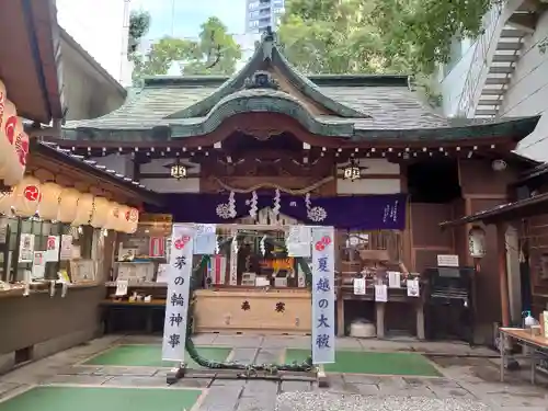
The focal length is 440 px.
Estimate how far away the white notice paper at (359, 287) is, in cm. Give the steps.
Endpoints: (359, 277), (359, 295)
True size ≈ 38.0 cm
Apparent size = 295 - 277 = 18 px
Distance = focal length × true size / apparent size = 440 × 38.0 / 18 = 928.9 cm
